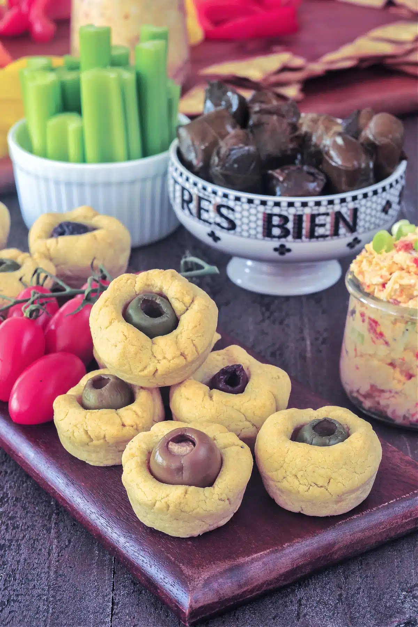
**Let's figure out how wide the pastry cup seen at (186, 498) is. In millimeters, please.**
46 mm

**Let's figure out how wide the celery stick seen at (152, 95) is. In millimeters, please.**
14 mm

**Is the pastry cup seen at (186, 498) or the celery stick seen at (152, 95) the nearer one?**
the pastry cup

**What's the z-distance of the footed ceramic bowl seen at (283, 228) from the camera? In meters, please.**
0.518 m

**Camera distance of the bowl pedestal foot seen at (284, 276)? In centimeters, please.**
56.6 cm

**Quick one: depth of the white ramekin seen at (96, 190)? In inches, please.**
22.9 in

